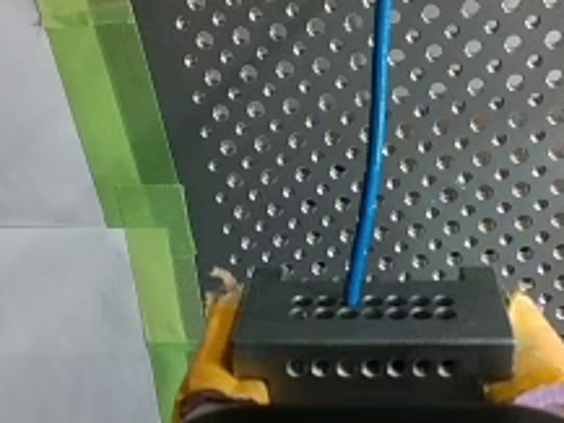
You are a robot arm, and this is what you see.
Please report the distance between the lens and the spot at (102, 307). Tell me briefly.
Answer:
Maybe 508 mm.
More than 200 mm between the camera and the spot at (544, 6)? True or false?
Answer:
True.
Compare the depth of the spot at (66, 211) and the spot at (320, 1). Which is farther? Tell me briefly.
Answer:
the spot at (66, 211)
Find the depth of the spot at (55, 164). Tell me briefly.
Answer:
Looks like 470 mm.
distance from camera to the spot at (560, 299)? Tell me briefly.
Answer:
442 mm or so.
